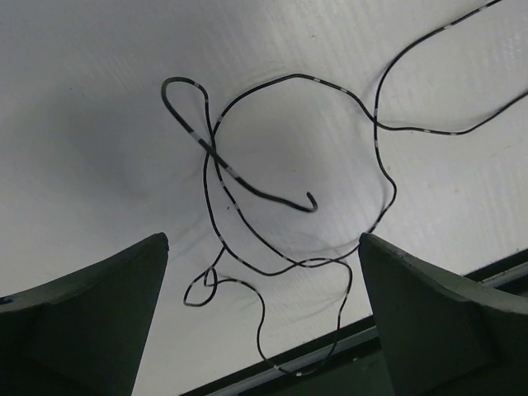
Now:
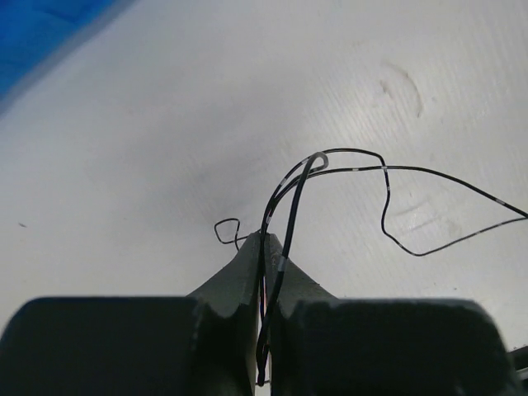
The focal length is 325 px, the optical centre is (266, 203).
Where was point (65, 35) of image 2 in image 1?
out of view
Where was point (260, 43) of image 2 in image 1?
out of view
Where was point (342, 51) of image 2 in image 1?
out of view
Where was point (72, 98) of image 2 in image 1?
out of view
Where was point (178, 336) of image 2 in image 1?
on the gripper
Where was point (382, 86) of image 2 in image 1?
out of view
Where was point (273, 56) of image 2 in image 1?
out of view
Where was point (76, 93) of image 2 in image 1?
out of view
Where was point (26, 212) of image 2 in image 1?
out of view
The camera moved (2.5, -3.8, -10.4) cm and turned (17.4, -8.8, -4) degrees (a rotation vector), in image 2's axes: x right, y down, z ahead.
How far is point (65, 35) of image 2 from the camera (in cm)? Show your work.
Match in image 1: out of view, so can't triangulate
Depth ≈ 20.6 cm
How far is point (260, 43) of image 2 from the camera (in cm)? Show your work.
Match in image 1: out of view, so can't triangulate
Depth ≈ 22.3 cm
